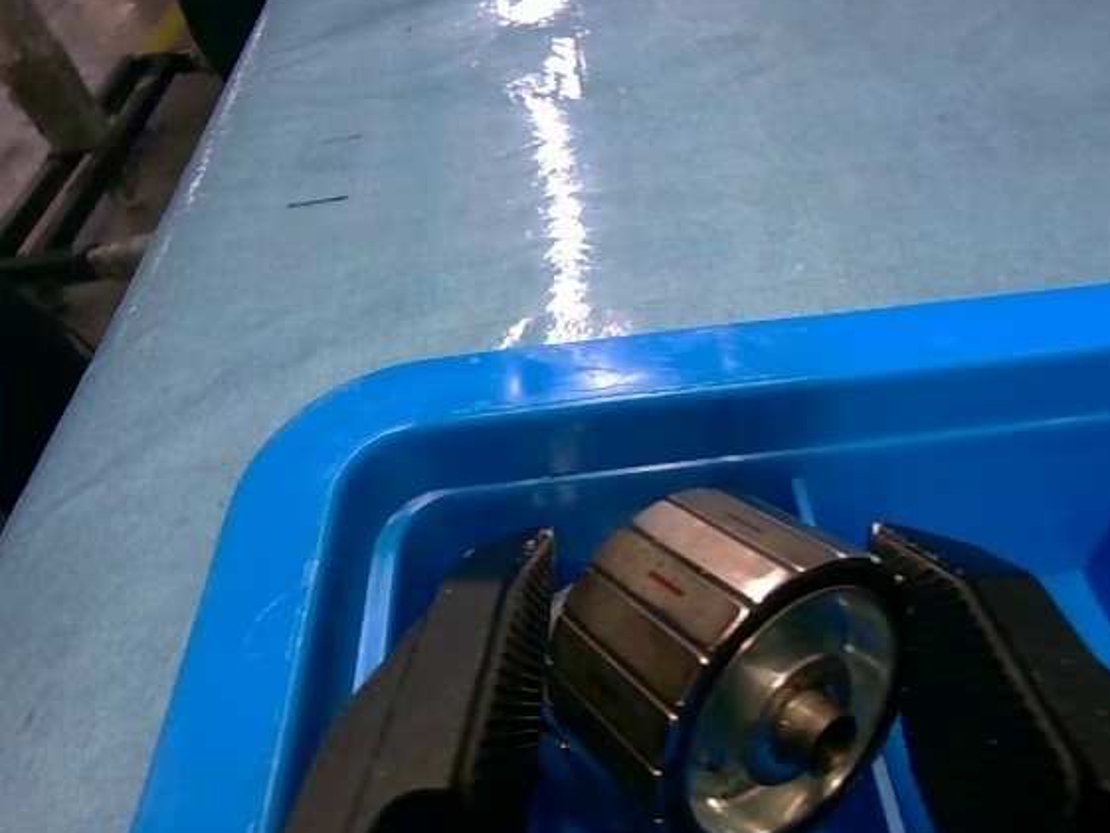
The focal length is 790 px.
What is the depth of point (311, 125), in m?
0.28
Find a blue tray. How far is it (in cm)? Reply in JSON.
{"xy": [1071, 432], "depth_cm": 10.2}
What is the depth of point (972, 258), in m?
0.20
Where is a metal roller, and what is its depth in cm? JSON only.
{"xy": [727, 640], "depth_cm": 8.0}
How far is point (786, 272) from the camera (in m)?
0.20
